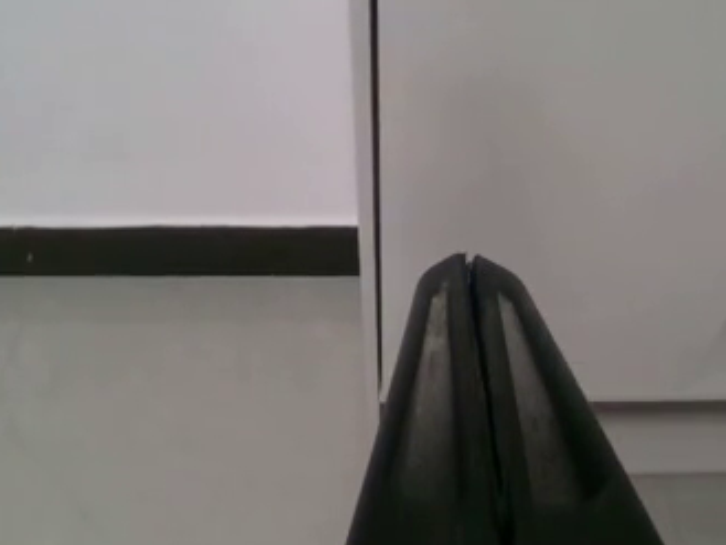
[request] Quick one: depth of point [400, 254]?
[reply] 46.1 cm
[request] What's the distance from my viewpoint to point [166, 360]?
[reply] 77.9 cm
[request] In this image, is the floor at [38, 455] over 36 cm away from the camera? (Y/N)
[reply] Y
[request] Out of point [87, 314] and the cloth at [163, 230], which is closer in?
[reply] can't see any cloth
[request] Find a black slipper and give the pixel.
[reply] not visible
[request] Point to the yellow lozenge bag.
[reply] not in the image
